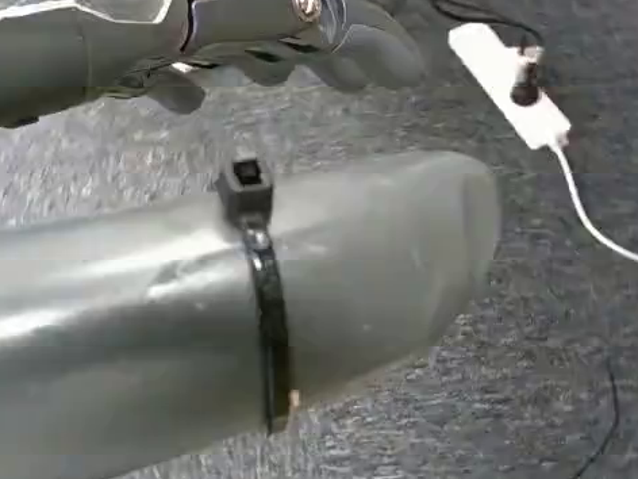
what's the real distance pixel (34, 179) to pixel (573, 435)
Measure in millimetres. 704 mm
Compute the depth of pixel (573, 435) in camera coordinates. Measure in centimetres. 55.9 cm
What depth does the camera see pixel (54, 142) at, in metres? 0.778 m
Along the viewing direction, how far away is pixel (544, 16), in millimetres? 769 mm
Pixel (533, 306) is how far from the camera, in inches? 24.1 in
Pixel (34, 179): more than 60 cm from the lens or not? yes
